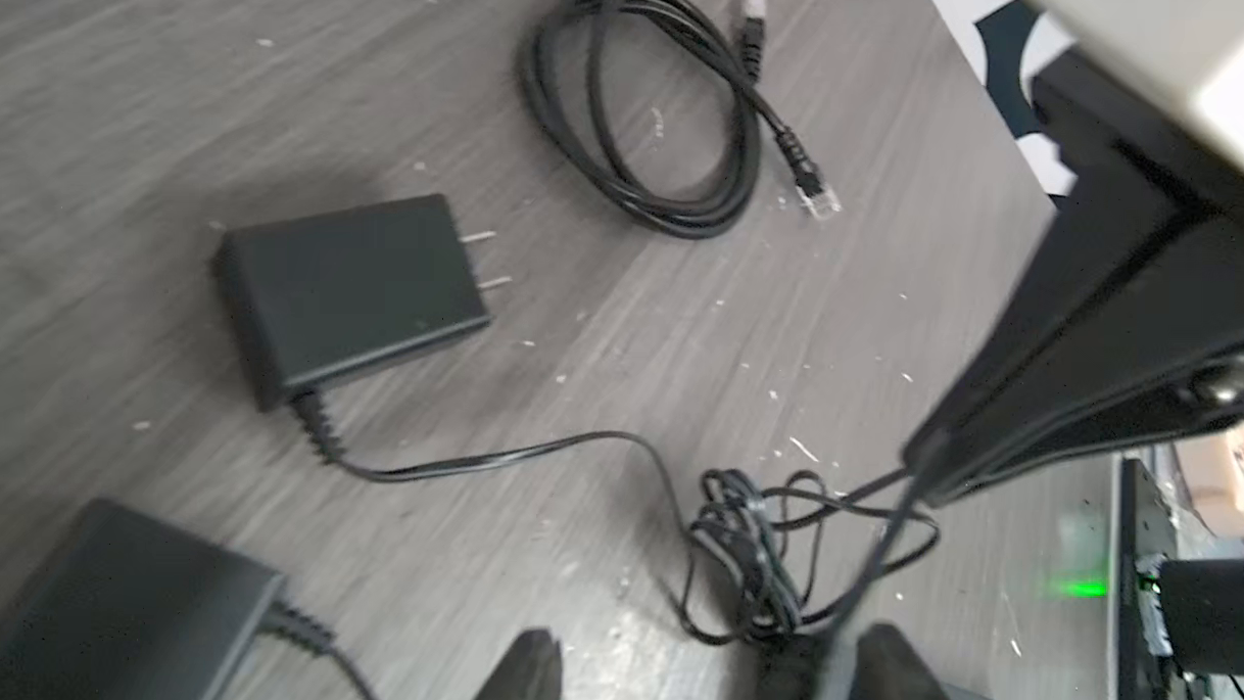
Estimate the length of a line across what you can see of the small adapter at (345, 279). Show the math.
Actual size: about 3.5 cm
Edge pixels: (321, 213), (377, 369)
Size in the image = sqrt((377 - 321)^2 + (369 - 213)^2) = 166 px
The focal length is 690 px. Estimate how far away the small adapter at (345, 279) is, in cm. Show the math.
Distance from the camera = focal length * actual size / size in the image = 690 * 3.5 / 166 = 14.5 cm
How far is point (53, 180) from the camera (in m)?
0.145
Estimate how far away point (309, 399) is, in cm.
15.2
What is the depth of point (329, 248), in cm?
15.4
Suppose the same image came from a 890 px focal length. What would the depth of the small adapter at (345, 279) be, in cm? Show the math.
Distance from the camera = focal length * actual size / size in the image = 890 * 3.5 / 166 = 18.8 cm
